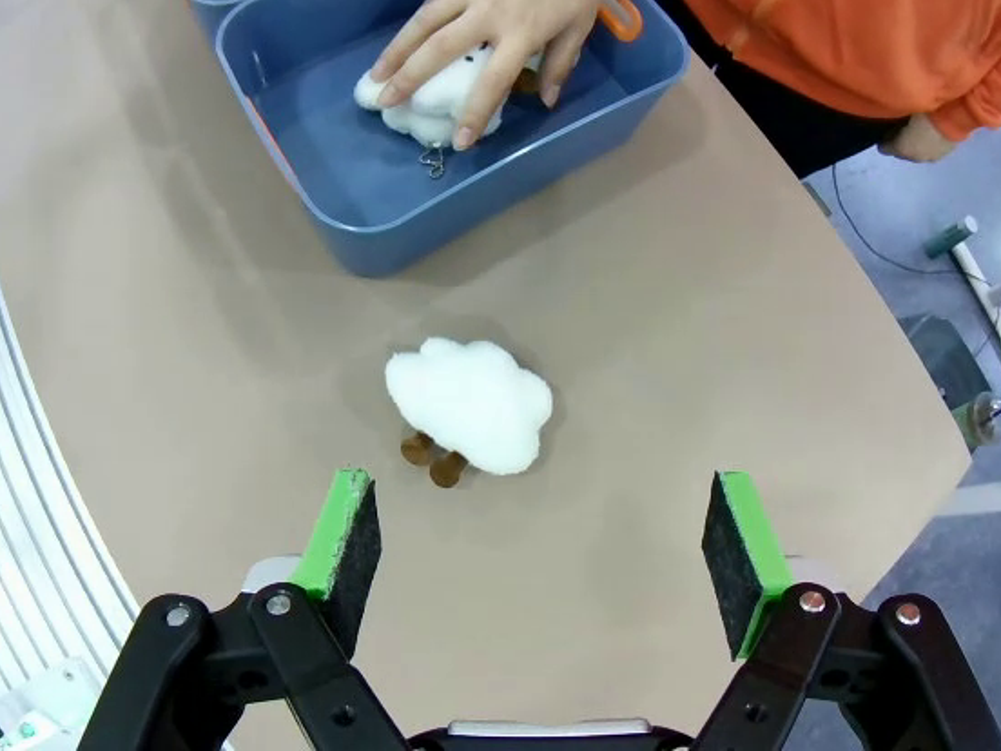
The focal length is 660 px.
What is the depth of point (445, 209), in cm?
37.5
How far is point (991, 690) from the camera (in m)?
1.322
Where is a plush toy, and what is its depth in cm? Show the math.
Pixel: (477, 410)
Edges: (405, 420), (550, 390)
Span in pixels = √((550 − 405)² + (420 − 390)²) = 148 px
True span ≈ 9.0 cm
Depth = focal length × true span / span in pixels = 660 × 9.0 / 148 = 40.1 cm
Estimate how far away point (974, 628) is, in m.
1.365
